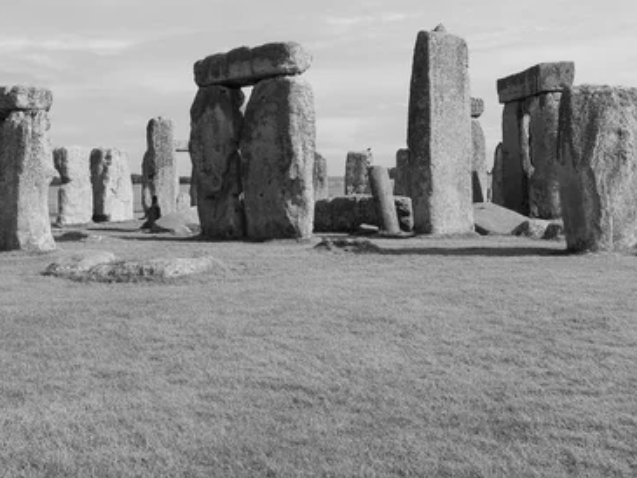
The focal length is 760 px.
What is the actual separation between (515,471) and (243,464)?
1.15 metres

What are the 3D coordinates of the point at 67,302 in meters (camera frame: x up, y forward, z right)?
(-0.59, 7.23, -2.34)

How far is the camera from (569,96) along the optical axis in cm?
992

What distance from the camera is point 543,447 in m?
3.48

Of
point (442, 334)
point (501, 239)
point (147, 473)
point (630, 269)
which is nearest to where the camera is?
point (147, 473)

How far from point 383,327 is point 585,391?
196 centimetres

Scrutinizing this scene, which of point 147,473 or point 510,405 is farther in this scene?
point 510,405

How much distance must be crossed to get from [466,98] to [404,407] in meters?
11.1

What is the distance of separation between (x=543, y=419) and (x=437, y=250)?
7.51 metres

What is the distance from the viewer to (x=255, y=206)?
14274 mm

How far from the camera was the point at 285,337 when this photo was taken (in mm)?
5648

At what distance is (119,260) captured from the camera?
366 inches

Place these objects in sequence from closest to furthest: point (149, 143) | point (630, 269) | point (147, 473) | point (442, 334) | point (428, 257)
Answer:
1. point (147, 473)
2. point (442, 334)
3. point (630, 269)
4. point (428, 257)
5. point (149, 143)

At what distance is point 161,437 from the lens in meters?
3.72

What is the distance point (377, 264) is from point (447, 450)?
6413mm

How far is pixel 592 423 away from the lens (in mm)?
3763

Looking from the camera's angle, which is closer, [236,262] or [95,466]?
[95,466]

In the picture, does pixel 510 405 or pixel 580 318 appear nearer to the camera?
pixel 510 405

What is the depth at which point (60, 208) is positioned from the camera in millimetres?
24419

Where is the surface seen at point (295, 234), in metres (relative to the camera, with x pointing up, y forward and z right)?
(0.09, 13.80, -0.41)

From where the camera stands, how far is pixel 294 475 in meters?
3.23

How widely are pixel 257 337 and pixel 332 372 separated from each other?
3.71 feet

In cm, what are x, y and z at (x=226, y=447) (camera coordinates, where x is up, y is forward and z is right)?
(-95, 356, -42)
